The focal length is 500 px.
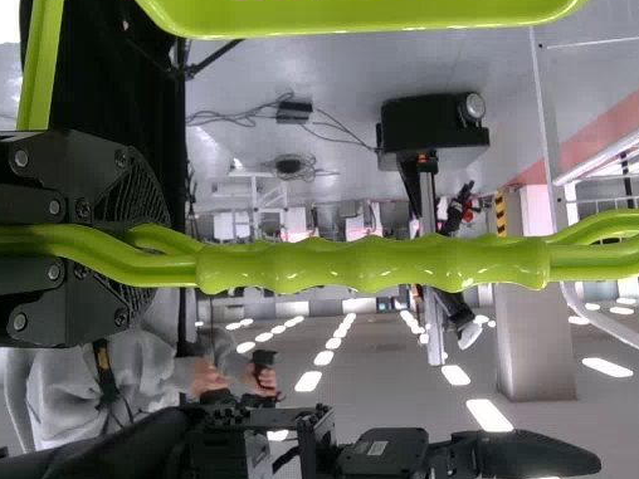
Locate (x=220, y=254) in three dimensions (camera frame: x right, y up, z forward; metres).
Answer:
(-0.030, -0.005, 0.150)

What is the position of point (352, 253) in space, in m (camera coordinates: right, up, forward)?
(0.010, -0.004, 0.147)

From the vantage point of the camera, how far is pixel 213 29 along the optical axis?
330 millimetres

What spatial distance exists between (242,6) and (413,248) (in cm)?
25.8

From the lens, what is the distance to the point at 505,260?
14.3 centimetres

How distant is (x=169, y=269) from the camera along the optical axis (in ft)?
0.52

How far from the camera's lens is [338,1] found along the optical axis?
328 mm

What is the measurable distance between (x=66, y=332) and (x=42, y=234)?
4.1cm

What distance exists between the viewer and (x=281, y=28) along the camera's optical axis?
1.096 ft

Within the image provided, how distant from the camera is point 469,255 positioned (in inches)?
5.62

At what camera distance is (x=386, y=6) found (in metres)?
0.33

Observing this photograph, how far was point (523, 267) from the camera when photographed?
0.14 m
